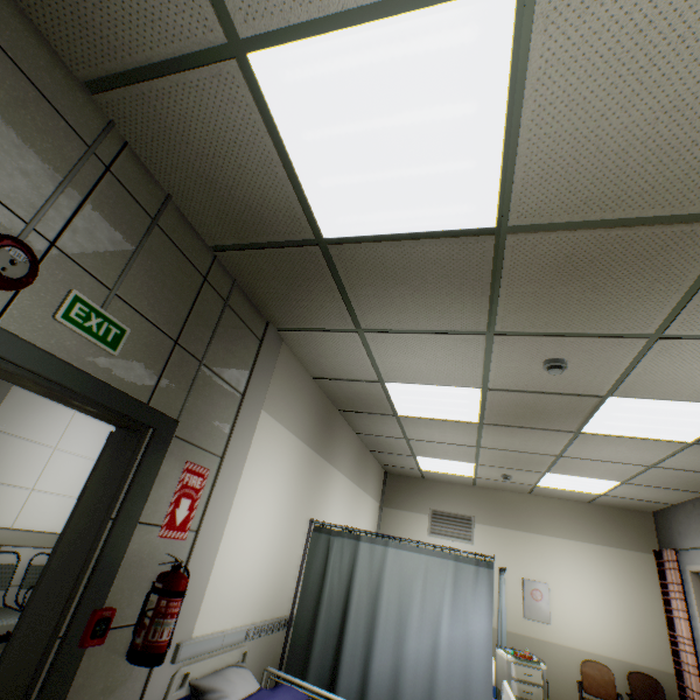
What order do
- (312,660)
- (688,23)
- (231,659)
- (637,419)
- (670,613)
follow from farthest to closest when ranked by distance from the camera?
1. (670,613)
2. (637,419)
3. (312,660)
4. (231,659)
5. (688,23)

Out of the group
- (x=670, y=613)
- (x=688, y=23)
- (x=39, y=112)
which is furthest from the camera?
(x=670, y=613)

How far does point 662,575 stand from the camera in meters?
5.96

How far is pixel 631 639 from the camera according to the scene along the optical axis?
602 centimetres

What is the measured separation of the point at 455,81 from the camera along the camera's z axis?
1383 millimetres

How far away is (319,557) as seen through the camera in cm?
382

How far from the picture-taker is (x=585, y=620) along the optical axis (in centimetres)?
626

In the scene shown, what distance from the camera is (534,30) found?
122 cm

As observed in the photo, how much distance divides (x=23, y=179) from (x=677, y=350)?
371 centimetres

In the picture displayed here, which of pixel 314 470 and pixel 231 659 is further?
pixel 314 470

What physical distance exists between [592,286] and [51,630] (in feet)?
10.4

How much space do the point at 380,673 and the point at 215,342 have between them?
317 centimetres

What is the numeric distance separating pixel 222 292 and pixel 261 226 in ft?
2.09

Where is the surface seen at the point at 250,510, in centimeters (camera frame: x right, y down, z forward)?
(-83, 132, 306)

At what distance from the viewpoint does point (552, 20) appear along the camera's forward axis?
119 cm

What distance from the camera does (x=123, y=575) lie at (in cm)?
193

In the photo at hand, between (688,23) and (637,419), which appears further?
(637,419)

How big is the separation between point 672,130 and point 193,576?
334 centimetres

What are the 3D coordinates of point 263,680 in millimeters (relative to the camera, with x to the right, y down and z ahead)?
(-695, 2625, 2951)

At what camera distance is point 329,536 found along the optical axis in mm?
3887

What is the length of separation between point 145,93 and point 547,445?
5070 mm

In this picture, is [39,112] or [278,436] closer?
[39,112]

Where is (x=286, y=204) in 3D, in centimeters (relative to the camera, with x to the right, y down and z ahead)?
(-35, -80, 204)
